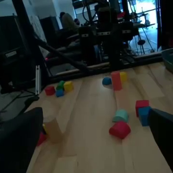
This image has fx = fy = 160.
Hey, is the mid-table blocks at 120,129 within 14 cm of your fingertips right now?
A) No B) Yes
A
